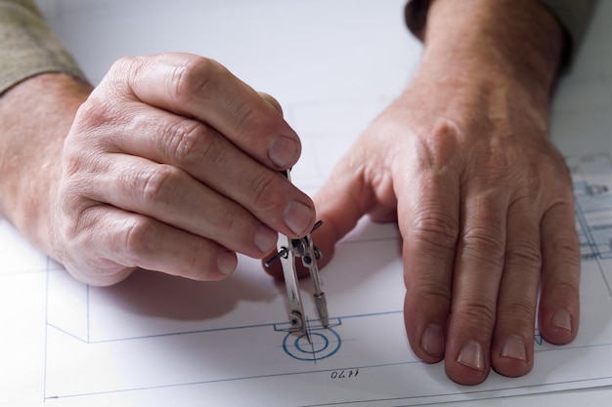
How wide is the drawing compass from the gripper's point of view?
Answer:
0.9 inches
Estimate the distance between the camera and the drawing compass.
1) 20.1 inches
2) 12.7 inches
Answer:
1
